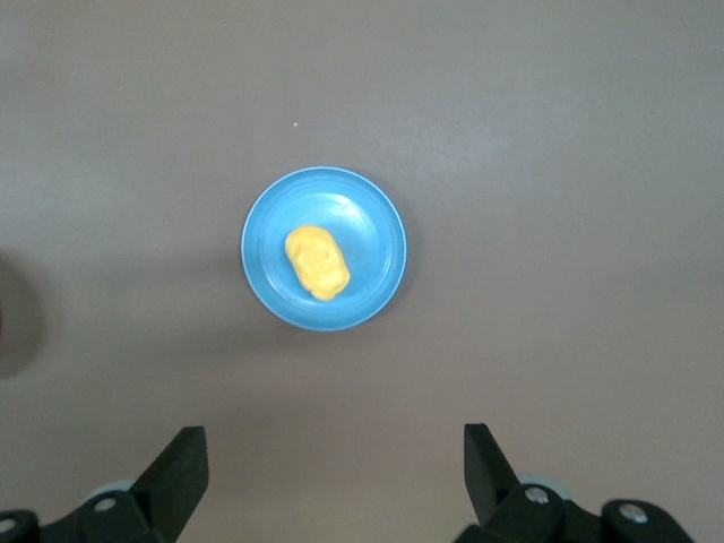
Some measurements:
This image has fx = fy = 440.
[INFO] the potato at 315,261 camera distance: 20 inches.
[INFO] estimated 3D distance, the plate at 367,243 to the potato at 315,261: 3 inches.
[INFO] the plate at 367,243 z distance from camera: 21 inches.
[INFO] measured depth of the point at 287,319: 22 inches.
